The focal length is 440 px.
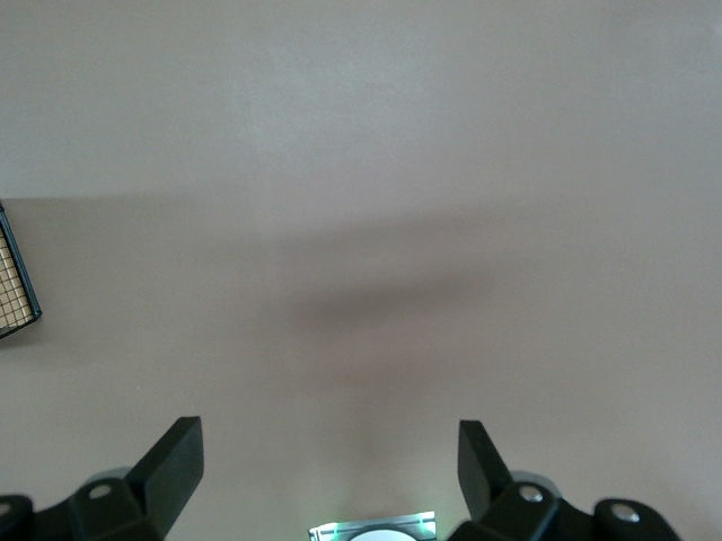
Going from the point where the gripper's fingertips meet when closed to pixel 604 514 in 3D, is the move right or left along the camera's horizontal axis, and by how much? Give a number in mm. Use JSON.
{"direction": "right", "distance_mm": 64}

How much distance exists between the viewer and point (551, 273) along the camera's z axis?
57.1cm

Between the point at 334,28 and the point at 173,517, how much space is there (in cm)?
49.7

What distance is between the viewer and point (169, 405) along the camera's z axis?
2.001 ft

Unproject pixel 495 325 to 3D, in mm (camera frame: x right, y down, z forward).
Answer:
(178, 72, 590)

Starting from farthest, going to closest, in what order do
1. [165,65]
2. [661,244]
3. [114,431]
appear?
[114,431] > [661,244] > [165,65]

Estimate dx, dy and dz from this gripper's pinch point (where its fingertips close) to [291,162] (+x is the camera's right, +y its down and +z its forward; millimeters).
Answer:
(-76, -191, 359)

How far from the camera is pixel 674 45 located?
1.638 feet

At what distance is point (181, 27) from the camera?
1.576 ft

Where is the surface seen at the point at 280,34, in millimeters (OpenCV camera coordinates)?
(-93, -266, 484)

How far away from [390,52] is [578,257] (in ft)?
1.14

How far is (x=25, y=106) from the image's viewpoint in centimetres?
49.9

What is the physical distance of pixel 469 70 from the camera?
1.641 ft

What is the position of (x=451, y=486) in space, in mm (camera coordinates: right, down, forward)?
(134, 328, 663)

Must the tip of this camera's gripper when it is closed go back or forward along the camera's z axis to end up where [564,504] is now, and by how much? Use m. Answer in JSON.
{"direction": "back", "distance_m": 0.057}

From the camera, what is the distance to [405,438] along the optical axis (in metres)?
0.64

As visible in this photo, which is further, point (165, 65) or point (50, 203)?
point (50, 203)

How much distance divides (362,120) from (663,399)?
0.58 metres

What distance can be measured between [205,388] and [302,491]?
8.68 inches

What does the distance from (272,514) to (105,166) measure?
0.55 meters

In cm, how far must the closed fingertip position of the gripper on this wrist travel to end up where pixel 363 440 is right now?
50.6

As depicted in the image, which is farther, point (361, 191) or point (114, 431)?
point (114, 431)

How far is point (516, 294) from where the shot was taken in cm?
57.9

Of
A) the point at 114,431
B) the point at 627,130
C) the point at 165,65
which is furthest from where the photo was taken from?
the point at 114,431

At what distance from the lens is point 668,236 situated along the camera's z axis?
1.844 feet

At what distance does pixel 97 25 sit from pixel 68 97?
87 millimetres

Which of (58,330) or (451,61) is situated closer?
(451,61)
